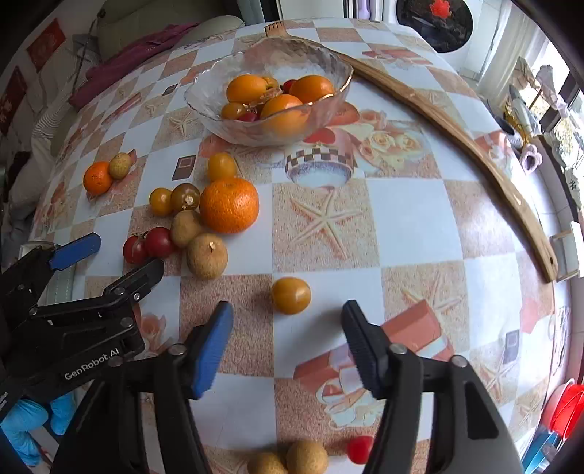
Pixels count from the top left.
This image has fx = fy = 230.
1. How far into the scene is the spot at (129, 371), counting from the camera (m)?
0.060
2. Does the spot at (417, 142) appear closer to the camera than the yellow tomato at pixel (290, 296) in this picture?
no
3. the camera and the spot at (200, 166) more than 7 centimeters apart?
yes
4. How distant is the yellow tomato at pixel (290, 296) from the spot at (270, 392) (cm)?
6.3
